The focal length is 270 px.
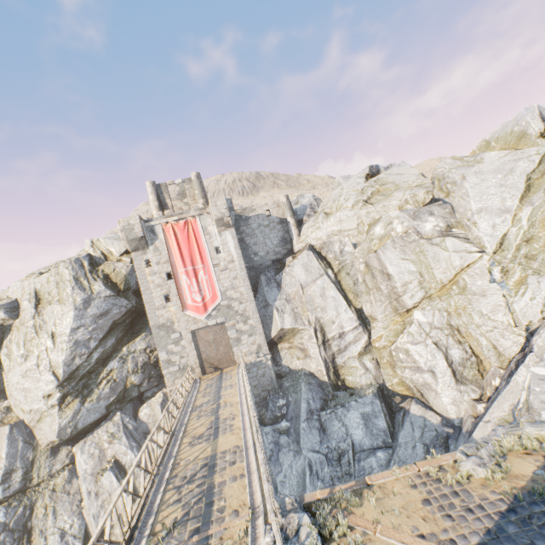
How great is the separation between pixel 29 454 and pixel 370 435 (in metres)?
25.2

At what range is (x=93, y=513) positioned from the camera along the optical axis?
1848 cm

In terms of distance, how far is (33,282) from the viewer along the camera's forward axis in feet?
82.2

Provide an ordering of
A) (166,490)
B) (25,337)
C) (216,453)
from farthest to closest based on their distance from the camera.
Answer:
(25,337) → (216,453) → (166,490)

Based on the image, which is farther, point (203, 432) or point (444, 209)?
point (444, 209)

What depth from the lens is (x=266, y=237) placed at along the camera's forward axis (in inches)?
1113

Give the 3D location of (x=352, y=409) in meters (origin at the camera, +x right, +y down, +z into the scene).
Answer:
(5.68, 9.76, 19.45)

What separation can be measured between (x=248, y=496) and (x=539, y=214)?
20.2 metres

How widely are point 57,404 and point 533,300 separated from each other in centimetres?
3170

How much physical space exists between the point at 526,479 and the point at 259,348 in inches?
760

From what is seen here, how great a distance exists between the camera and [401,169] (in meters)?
26.9

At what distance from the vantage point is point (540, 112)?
57.0ft

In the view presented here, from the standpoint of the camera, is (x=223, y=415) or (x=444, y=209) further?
(x=444, y=209)

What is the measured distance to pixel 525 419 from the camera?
7965mm

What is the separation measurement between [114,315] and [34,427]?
10260mm

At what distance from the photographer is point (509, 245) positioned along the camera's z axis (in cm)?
1577

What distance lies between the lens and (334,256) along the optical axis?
25.8 m

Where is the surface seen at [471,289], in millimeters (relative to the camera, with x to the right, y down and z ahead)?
(12006, 1054, 16453)

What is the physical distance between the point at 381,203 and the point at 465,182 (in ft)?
21.6

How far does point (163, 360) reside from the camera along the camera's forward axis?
75.1 feet

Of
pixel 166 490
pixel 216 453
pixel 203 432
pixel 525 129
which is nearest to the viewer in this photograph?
pixel 166 490

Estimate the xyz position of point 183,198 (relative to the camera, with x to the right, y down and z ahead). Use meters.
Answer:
(-9.64, -7.98, 29.53)
